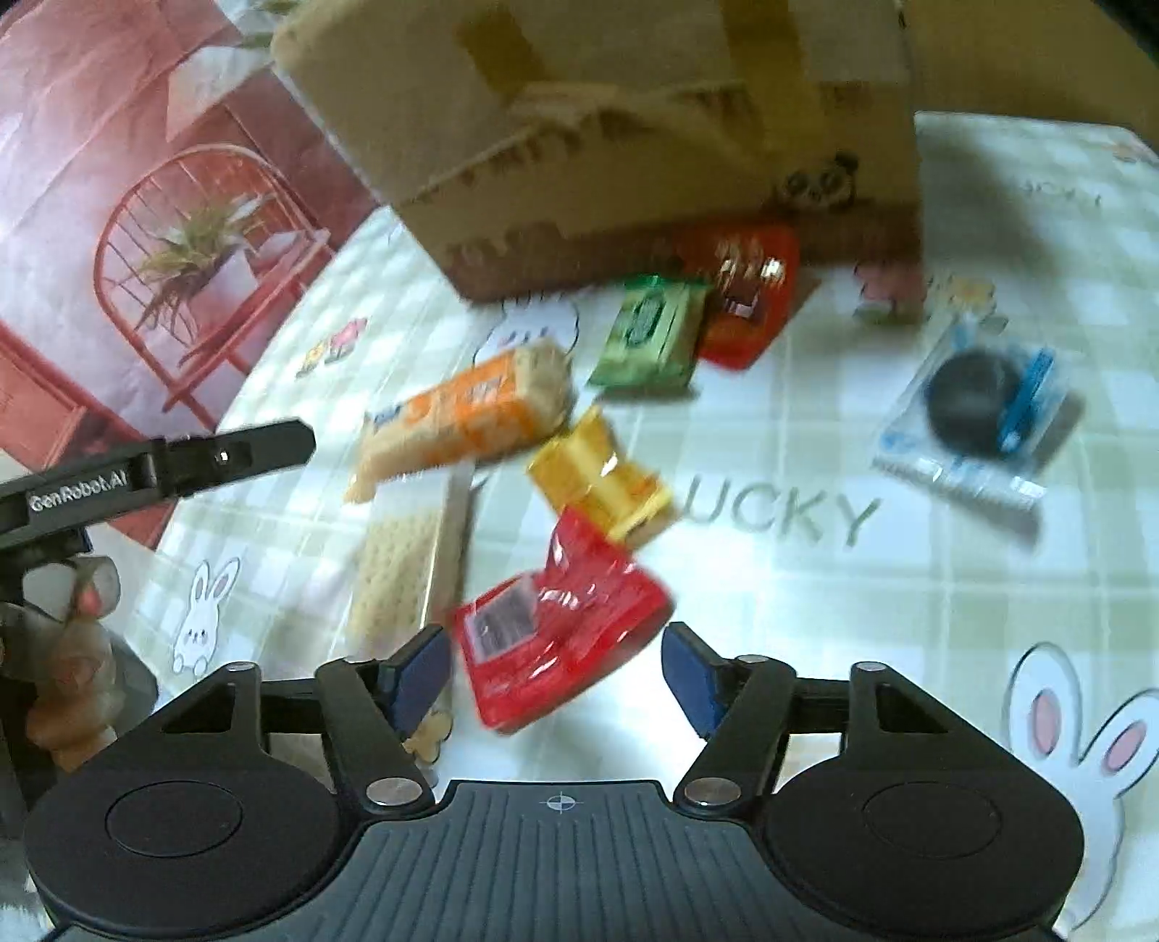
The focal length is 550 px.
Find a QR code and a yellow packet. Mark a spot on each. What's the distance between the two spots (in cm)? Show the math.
QR code: pixel (500, 626), depth ≈ 20.8 cm
Yellow packet: pixel (581, 472), depth ≈ 22.2 cm
Difference across the image ≈ 6.8 cm
Depth difference = 22.2 − 20.8 = 1.4 cm
Total distance = √(difference across the image² + depth difference²) = √(6.8² + 1.4²) = 6.9 cm
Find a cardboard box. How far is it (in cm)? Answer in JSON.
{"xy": [541, 142], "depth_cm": 22.1}
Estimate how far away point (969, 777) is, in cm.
4.9
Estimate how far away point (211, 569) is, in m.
0.355
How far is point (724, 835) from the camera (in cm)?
5.0
